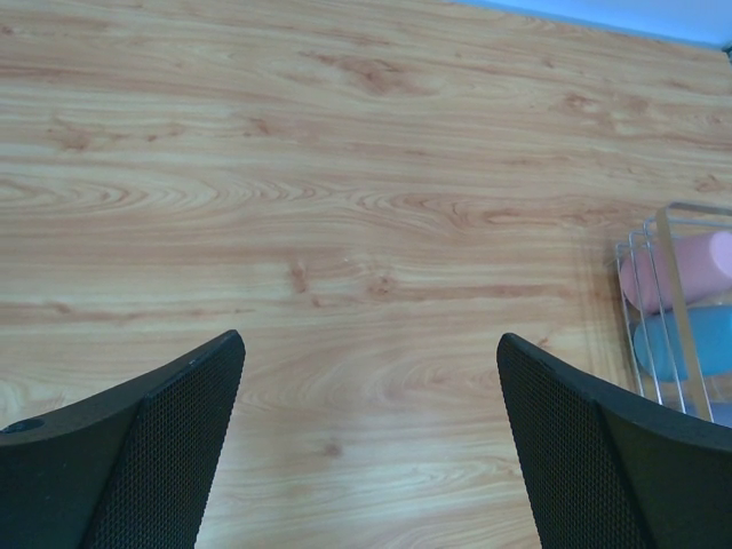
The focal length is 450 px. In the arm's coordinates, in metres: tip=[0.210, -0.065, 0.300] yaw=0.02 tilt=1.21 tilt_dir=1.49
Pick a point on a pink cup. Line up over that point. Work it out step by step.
Pink cup: at (702, 254)
Spot straight below the gripper: (292, 400)
Error right in the picture ≈ 0.389 m
Error up in the picture ≈ 0.142 m
Picture right, in the arm's axes = (cos(yaw), sin(yaw)) = (cos(0.02), sin(0.02)) = (1.000, 0.020)
Picture up, in the arm's axes = (-sin(yaw), cos(yaw)) = (-0.020, 1.000)
Move = error right × picture right + error up × picture up = 0.389 × (1.000, 0.020) + 0.142 × (-0.020, 1.000) = (0.386, 0.150) m
Goal = tip + move = (0.210, -0.065) + (0.386, 0.150) = (0.596, 0.085) m
Distance to move = √(0.386² + 0.150²) = 0.414 m
Already lined up (within 0.02 m)? 0.414 ≥ 0.02, so no
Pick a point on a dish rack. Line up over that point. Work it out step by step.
Dish rack: at (698, 395)
Spot straight below the gripper: (292, 400)
Error right in the picture ≈ 0.368 m
Error up in the picture ≈ 0.006 m
Picture right, in the arm's axes = (cos(yaw), sin(yaw)) = (cos(0.02), sin(0.02)) = (1.000, 0.020)
Picture up, in the arm's axes = (-sin(yaw), cos(yaw)) = (-0.020, 1.000)
Move = error right × picture right + error up × picture up = 0.368 × (1.000, 0.020) + 0.006 × (-0.020, 1.000) = (0.368, 0.013) m
Goal = tip + move = (0.210, -0.065) + (0.368, 0.013) = (0.578, -0.052) m
Distance to move = √(0.368² + 0.013²) = 0.368 m
Already lined up (within 0.02 m)? 0.368 ≥ 0.02, so no
